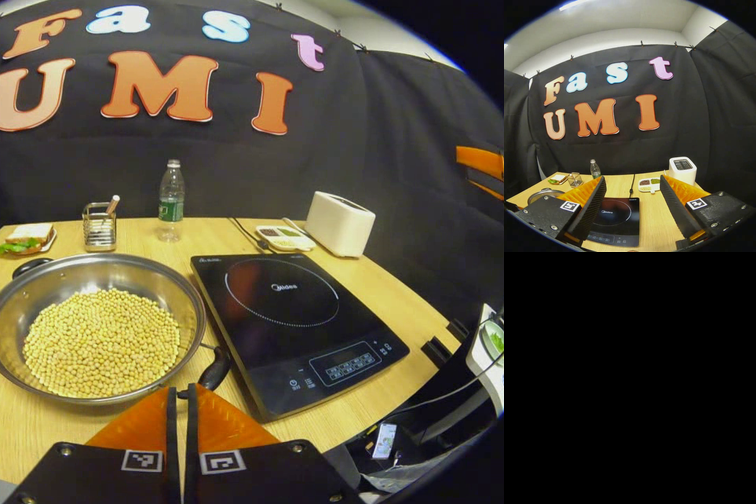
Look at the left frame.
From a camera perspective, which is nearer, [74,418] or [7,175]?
[74,418]

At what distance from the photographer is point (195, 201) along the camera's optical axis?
0.876m

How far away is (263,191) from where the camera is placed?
974 mm

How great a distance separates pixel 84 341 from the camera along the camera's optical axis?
0.837 ft

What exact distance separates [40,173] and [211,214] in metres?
0.651

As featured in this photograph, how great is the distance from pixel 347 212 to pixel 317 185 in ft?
1.385

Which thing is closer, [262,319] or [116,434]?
[116,434]

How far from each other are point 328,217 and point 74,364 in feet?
2.486

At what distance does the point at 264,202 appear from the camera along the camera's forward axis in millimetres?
1005

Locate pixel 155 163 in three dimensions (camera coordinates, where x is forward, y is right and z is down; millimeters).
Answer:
(754, -306, -346)

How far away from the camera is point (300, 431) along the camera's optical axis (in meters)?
0.227

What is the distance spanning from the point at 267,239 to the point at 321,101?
2.359 ft

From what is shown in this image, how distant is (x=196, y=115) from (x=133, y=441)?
899mm

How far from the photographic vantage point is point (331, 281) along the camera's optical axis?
489 mm

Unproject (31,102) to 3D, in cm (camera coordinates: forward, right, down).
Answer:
(42.0, -62.2, -57.6)

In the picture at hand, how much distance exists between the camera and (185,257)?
1.848ft

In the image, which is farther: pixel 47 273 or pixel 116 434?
pixel 47 273

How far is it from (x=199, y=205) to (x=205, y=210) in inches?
1.29

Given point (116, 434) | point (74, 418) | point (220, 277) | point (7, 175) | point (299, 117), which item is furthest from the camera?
point (299, 117)

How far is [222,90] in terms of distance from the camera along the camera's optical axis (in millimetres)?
697

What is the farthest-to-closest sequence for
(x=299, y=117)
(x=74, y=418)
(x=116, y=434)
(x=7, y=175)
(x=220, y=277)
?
(x=299, y=117)
(x=7, y=175)
(x=220, y=277)
(x=74, y=418)
(x=116, y=434)

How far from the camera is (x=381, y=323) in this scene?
394 millimetres

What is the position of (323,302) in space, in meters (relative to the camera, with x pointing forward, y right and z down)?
(0.416, 0.128, 0.094)
